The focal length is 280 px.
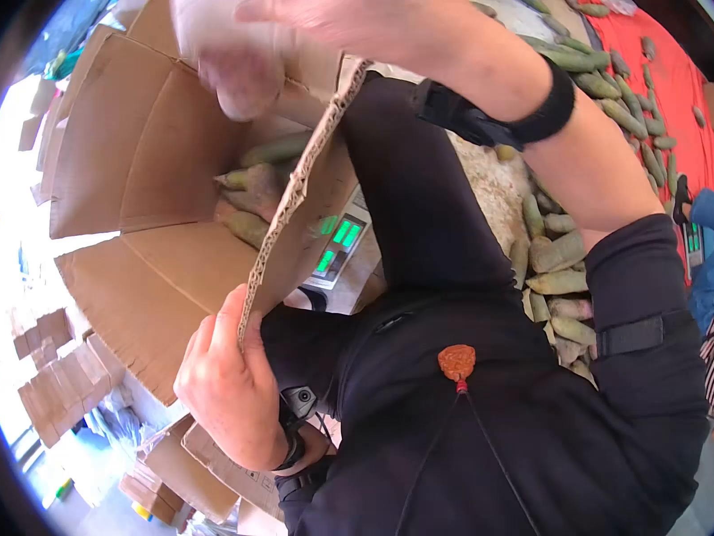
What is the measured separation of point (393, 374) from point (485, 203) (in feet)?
1.866

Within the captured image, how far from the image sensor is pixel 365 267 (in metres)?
0.722

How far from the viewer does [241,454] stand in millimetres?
155

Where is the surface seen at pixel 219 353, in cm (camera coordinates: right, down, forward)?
(-8.8, 5.3, 15.2)

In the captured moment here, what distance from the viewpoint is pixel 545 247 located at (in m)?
0.575

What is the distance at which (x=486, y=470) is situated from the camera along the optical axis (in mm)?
122

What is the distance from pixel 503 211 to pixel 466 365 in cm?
59.2

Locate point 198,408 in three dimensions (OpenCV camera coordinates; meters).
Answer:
(-0.113, 0.096, 0.150)

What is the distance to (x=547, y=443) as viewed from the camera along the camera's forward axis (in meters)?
0.113

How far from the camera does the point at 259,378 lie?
173mm

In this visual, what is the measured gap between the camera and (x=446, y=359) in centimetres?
23.1

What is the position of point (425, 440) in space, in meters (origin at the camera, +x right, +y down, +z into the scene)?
(0.047, 0.128, 0.170)

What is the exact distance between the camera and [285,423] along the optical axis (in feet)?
0.770

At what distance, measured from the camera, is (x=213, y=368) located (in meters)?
0.145
